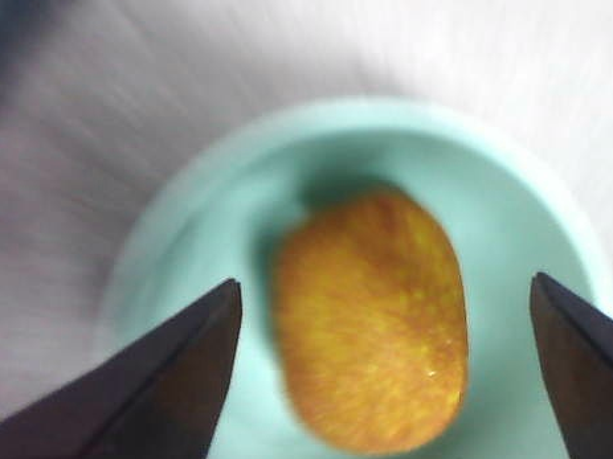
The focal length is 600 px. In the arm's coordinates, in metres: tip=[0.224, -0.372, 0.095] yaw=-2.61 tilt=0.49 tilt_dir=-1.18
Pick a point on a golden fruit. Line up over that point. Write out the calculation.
Golden fruit: pixel (371, 322)
Going straight down, the gripper lands at: (383, 279)
Offset right in the picture ~ -0.002 m
Offset up in the picture ~ -0.010 m
Picture right, in the arm's axes = (cos(yaw), sin(yaw)) = (cos(-2.61), sin(-2.61)) = (-0.862, -0.507)
Picture up, in the arm's axes = (-sin(yaw), cos(yaw)) = (0.507, -0.862)
Move = offset right * picture right + offset up * picture up = -0.002 * (-0.862, -0.507) + (-0.010) * (0.507, -0.862) = (-0.003, 0.010) m
Goal = tip + move = (0.224, -0.372) + (-0.003, 0.010) = (0.221, -0.362) m
Length of the move = sqrt((-0.003)**2 + 0.010**2) = 0.010 m
Lined up before the move (within 0.02 m)? 0.010 < 0.02, so yes
